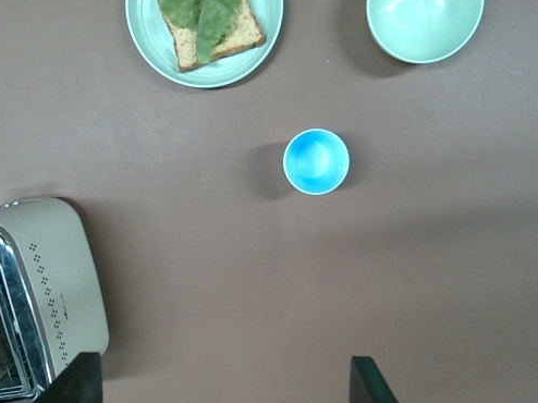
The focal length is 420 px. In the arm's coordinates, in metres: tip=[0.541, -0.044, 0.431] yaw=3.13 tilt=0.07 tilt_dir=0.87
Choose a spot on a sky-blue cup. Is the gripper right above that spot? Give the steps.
Sky-blue cup: pixel (317, 157)
Where the gripper would land: (259, 220)
Gap right in the picture: about 0.079 m
Gap up in the picture: about 0.086 m
Picture right, in the arm's axes = (cos(yaw), sin(yaw)) = (cos(3.13), sin(3.13)) = (-1.000, 0.012)
Picture up, in the arm's axes = (-sin(yaw), cos(yaw)) = (-0.012, -1.000)
Move = gap right * picture right + gap up * picture up = 0.079 * (-1.000, 0.012) + 0.086 * (-0.012, -1.000) = (-0.080, -0.085) m
Target = tip + move = (0.541, -0.044) + (-0.080, -0.085) = (0.461, -0.129) m
Length of the move = sqrt((-0.080)^2 + (-0.085)^2) = 0.117 m
Lined up (within 0.02 m)? 0.117 >= 0.02, so no
